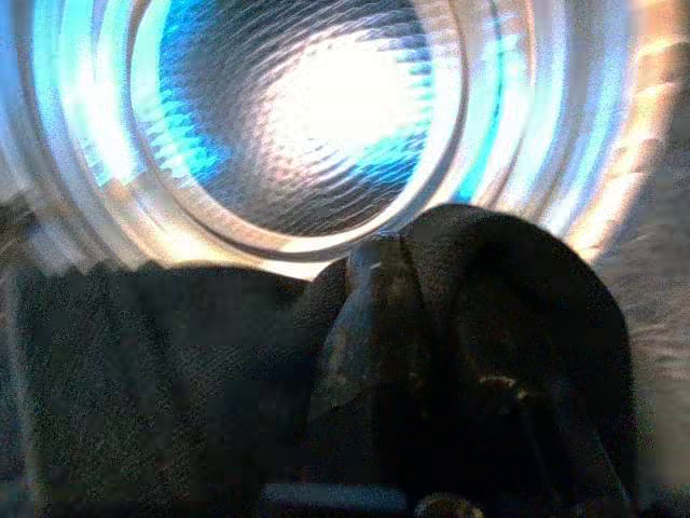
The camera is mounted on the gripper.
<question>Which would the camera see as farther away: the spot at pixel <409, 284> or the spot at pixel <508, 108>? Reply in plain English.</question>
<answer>Seen from the camera, of the spot at pixel <409, 284> and the spot at pixel <508, 108> the further one is the spot at pixel <508, 108>.</answer>
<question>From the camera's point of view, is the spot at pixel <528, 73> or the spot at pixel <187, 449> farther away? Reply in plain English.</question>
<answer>Looking at the spot at pixel <187, 449> and the spot at pixel <528, 73>, the one further back is the spot at pixel <528, 73>.</answer>
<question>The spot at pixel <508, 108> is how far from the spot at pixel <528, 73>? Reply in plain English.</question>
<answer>Between the spot at pixel <528, 73> and the spot at pixel <508, 108>, the distance is 1.2 inches.</answer>
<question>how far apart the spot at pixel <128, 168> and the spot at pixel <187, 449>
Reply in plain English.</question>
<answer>Straight-line distance, the spot at pixel <128, 168> to the spot at pixel <187, 449>: 18.8 inches.</answer>
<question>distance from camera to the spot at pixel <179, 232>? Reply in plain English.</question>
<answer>The depth of the spot at pixel <179, 232> is 18.9 inches.</answer>
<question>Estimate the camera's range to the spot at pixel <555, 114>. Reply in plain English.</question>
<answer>The camera is separated from the spot at pixel <555, 114> by 15.1 inches.</answer>
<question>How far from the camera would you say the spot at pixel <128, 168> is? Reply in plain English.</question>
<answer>The depth of the spot at pixel <128, 168> is 18.8 inches.</answer>
